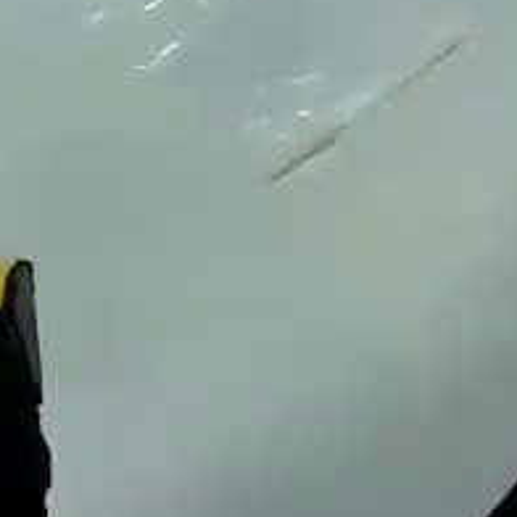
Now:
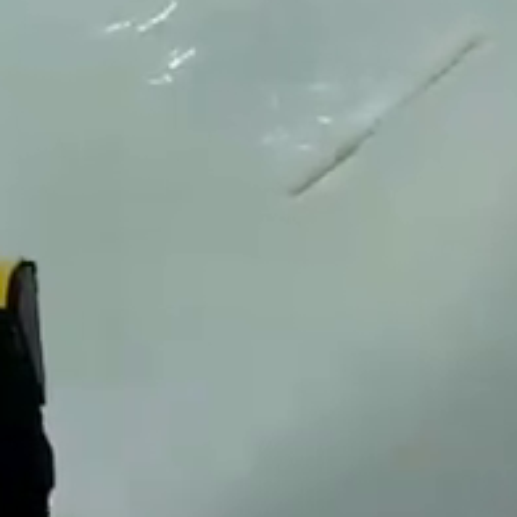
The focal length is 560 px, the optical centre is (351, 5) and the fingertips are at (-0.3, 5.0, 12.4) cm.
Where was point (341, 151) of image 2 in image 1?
[320, 141]
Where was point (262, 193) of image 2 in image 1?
[245, 183]
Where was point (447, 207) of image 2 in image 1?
[427, 200]
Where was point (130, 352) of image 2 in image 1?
[115, 340]
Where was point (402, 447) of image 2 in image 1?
[378, 441]
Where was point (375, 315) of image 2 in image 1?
[352, 306]
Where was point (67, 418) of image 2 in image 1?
[53, 405]
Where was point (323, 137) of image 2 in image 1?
[302, 127]
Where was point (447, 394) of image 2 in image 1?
[424, 388]
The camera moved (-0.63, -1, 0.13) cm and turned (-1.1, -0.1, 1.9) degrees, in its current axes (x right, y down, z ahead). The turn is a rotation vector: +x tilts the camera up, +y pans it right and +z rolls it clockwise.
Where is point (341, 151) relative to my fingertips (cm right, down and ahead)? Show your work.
In image 1: (320, 141)
Lens distortion: small
Corrected for the turn = (320, 141) rotated by (1.1, 0.1, -1.9) degrees = (325, 131)
Parallax in y = 131 - 151 = -20 px
Pixels from centre = 131 - 5 = 126 px
Depth = (focal length · move down - pixels from centre · move ahead) / parallax = (560 · (-1) - 126 · 0.13) / (-20) = (-560 - 16.38) / (-20) = -576.38 / (-20) = 28.8 cm
Right of the camera ≈ -0.5 cm
Down from the camera ≈ 7.7 cm
Offset = (right, down, depth) - fingertips = (-0.5, 7.7, 28.8) - (-0.3, 5.0, 12.4) = (-0.2, 2.7, 16.4) cm
Between the fingers? no
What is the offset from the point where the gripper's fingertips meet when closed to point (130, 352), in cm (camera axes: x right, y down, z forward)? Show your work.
In image 1: (115, 340)
Lens distortion: too large to triangulate
Estimated depth ≈ 18.1 cm
Right of the camera ≈ -8.9 cm
Down from the camera ≈ 14.0 cm
Offset = (right, down, depth) - fingertips = (-8.9, 14.0, 18.1) - (-0.3, 5.0, 12.4) = (-8.6, 9.0, 5.7) cm
Between the fingers? no
